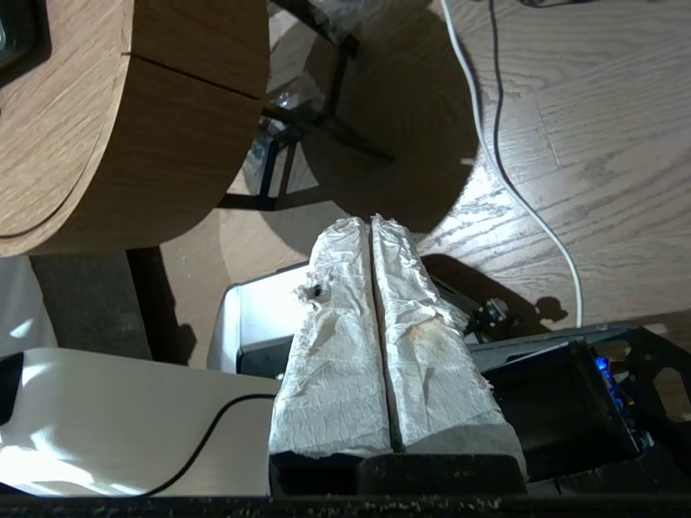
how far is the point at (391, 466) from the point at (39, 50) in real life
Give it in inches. approx. 17.0 inches
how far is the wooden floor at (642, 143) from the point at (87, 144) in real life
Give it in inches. approx. 27.8 inches
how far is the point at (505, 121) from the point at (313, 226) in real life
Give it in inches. approx. 16.0 inches
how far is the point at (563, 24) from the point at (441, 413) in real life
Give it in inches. approx. 31.0 inches
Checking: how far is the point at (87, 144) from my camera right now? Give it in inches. approx. 13.0 inches
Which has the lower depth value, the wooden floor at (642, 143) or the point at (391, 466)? the point at (391, 466)
